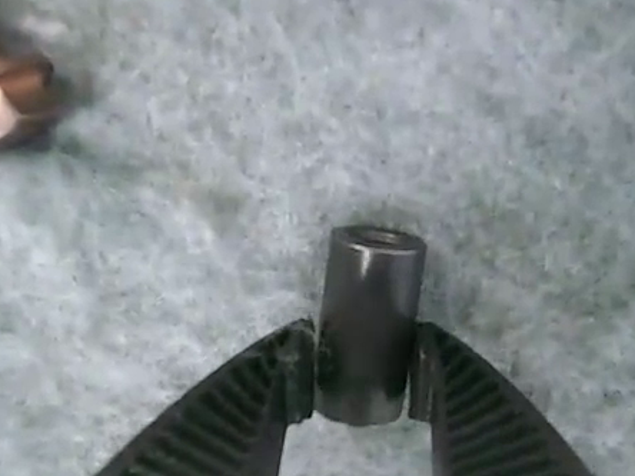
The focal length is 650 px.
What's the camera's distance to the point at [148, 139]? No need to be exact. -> 12cm
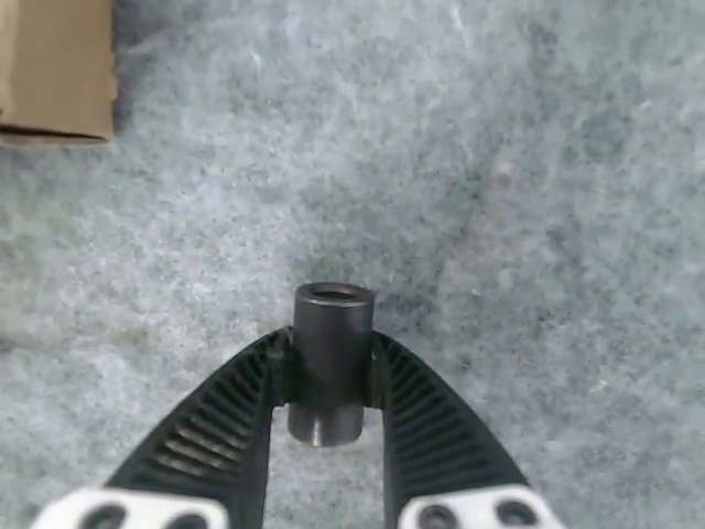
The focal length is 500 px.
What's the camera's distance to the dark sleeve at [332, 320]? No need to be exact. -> 11cm
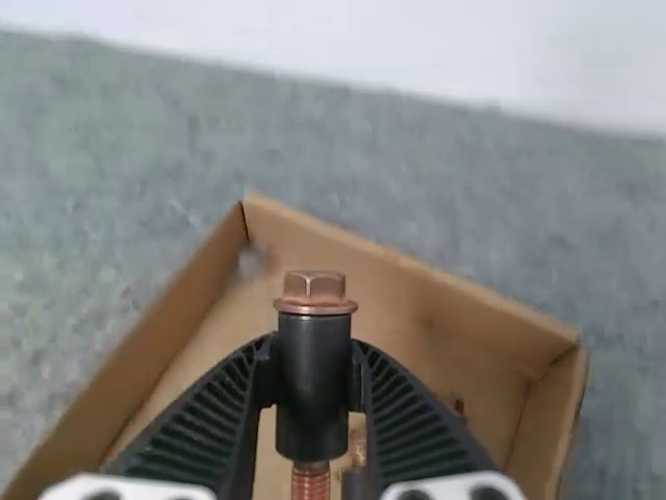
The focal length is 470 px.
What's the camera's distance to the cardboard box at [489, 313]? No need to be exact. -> 23cm
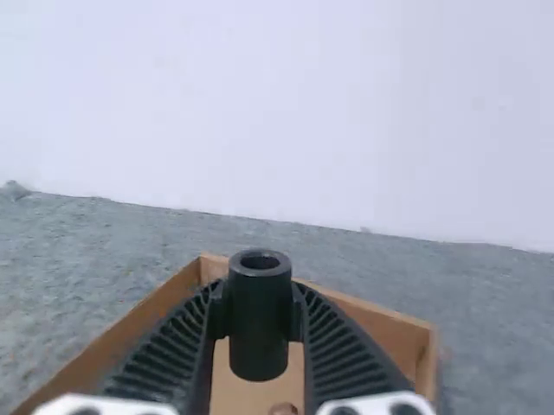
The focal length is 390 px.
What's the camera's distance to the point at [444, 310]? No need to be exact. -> 32cm
